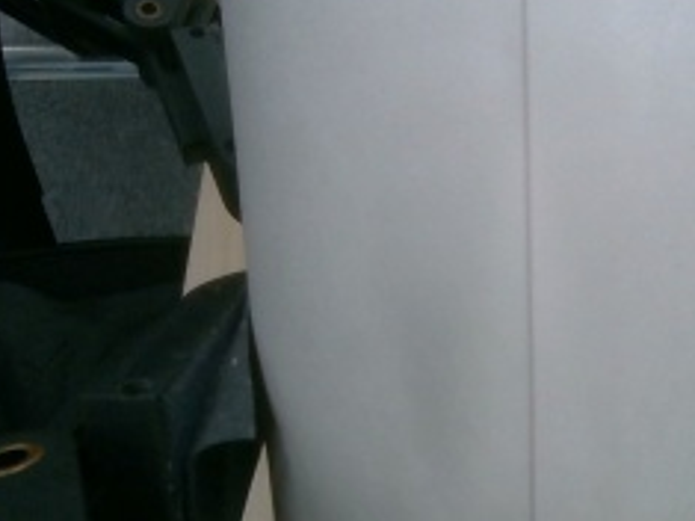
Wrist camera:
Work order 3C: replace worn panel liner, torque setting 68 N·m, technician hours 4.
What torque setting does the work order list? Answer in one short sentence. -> The torque setting listed is 68 N·m.
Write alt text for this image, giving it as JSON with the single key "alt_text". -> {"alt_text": "Close view of a plain pale grey surface with a thin vertical line, beside dark equipment on the left"}
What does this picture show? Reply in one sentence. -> It is a close-up of a large, smooth, pale surface with a thin vertical line, next to dark parts with metal-ringed holes and a bit of light tan material behind.
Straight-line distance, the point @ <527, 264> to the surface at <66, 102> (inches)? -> 51.9 inches
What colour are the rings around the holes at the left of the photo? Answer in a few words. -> Brassy gold or tan
